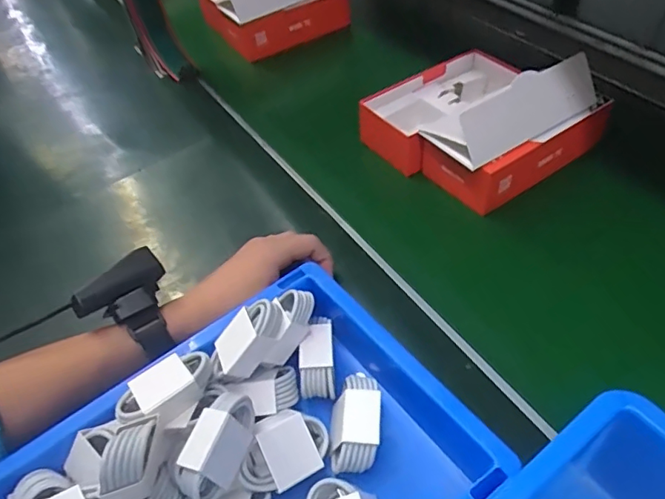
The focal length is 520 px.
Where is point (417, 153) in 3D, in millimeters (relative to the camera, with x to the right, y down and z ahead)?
(91, -102, 556)

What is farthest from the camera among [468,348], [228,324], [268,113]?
[268,113]

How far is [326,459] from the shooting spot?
13.75 inches

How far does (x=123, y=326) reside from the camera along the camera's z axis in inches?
15.73

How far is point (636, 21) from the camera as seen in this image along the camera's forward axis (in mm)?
1274

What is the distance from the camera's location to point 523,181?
53.4cm

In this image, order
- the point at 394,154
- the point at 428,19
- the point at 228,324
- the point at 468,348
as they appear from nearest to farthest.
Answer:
the point at 228,324 < the point at 468,348 < the point at 394,154 < the point at 428,19

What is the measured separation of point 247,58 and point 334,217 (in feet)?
1.29

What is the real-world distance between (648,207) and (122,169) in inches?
24.85

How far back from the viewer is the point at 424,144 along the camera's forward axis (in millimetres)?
549

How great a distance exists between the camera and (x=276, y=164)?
0.60 m

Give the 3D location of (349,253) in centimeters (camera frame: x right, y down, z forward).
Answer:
(1.7, 0.4, 50.9)

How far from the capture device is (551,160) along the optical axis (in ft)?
1.78

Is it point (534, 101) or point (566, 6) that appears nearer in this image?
point (534, 101)

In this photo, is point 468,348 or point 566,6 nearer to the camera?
point 468,348

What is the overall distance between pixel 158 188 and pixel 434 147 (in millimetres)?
311

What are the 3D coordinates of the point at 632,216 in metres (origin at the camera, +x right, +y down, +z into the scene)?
(0.359, -0.039, 0.628)

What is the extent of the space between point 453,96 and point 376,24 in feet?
2.36

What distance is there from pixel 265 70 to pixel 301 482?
0.65 metres

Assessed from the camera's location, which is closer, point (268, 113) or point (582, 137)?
point (582, 137)

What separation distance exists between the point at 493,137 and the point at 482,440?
0.29 m

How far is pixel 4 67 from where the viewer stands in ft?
3.25

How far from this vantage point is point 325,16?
0.83 metres
